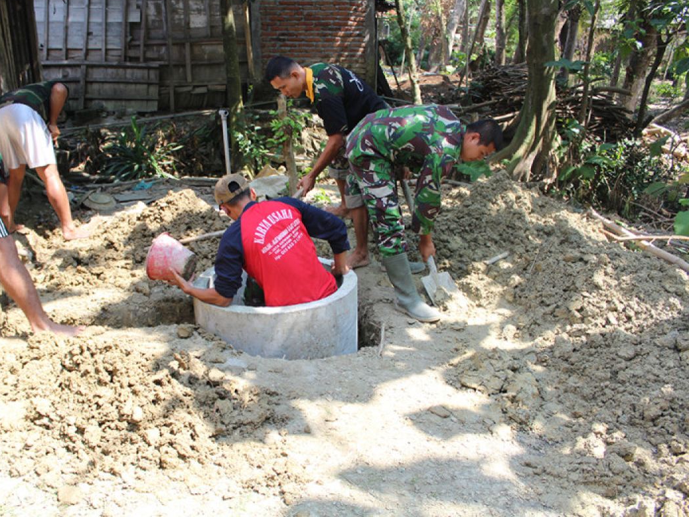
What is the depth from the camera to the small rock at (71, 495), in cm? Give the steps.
Edges: (57, 495), (82, 495)
Real size across the view ≈ 10.1 cm
Size in pixels = 82 − 57 = 25 px
Focal length ≈ 610 px
Distance from the camera = focal length × real size / size in pixels = 610 × 10.1 / 25 = 246.4 cm
